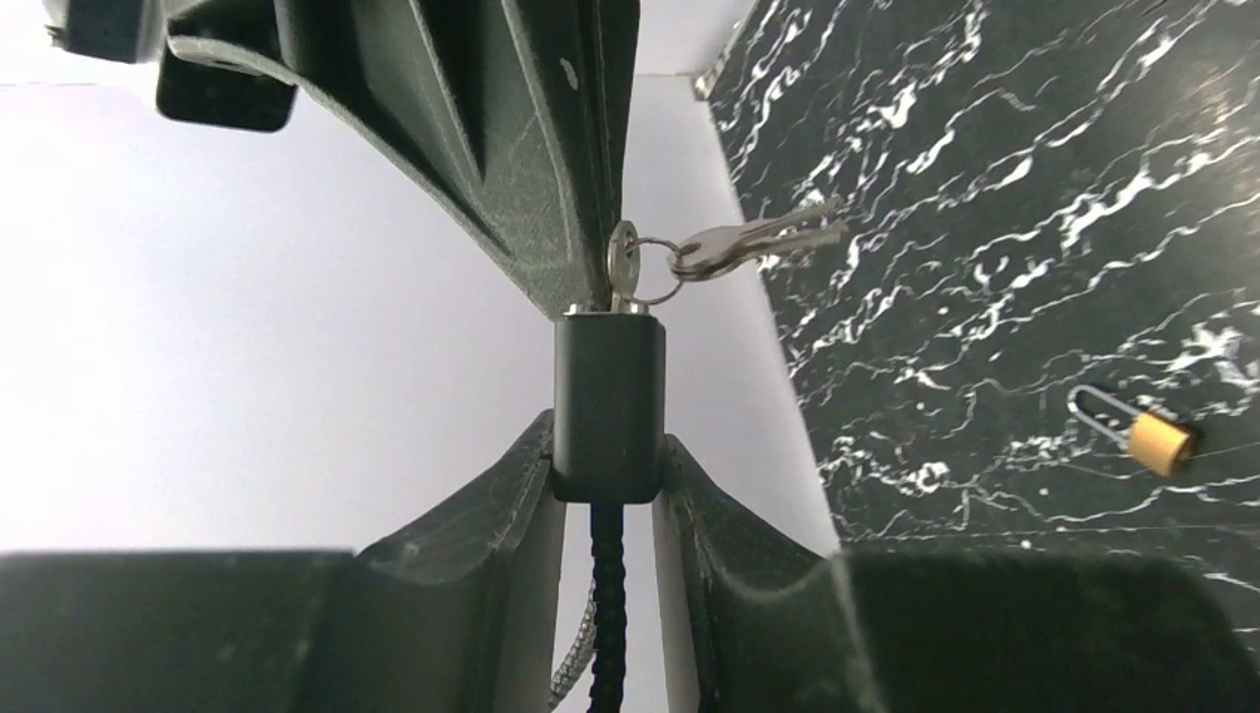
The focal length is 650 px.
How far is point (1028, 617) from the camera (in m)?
0.032
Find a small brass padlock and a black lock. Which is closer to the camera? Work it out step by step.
Small brass padlock: at (1156, 444), depth ≈ 36.8 cm
Black lock: at (609, 342), depth ≈ 10.3 cm
Comparison: 10.3 < 36.8
Answer: black lock
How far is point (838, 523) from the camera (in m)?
0.712
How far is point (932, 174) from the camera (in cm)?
51.3
